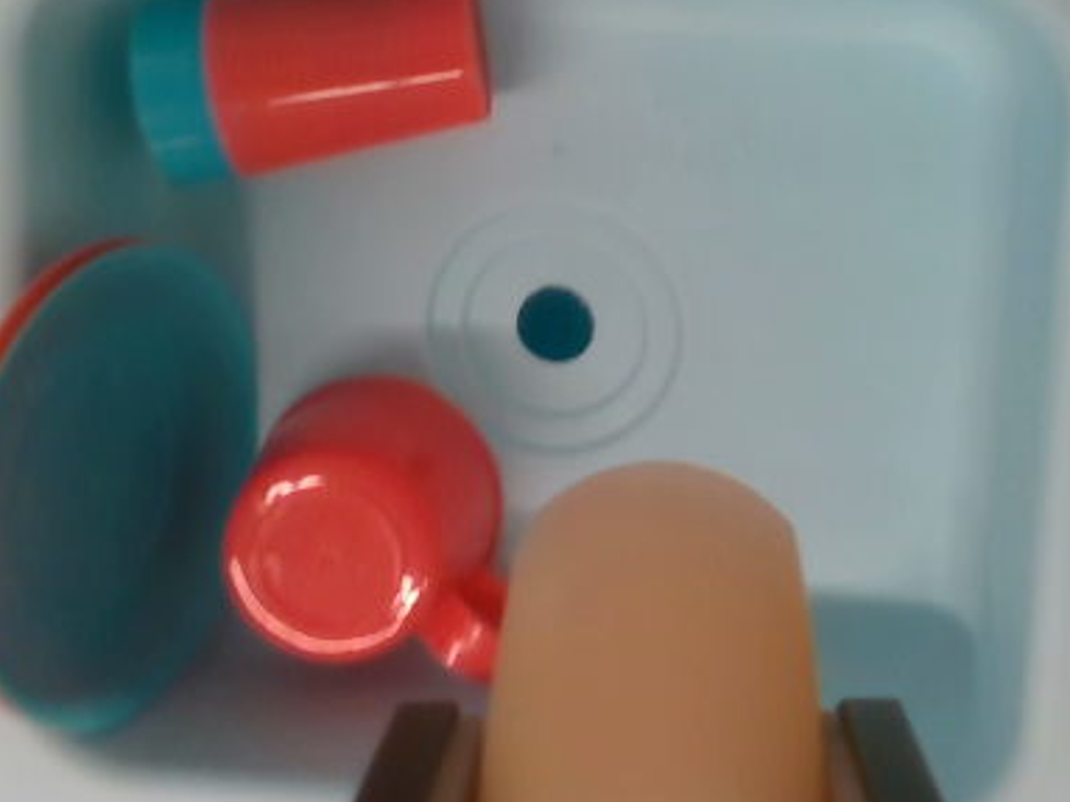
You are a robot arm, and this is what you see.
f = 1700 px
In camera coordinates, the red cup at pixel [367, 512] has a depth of 355 millimeters.
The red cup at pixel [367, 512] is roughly 60 millimeters across.
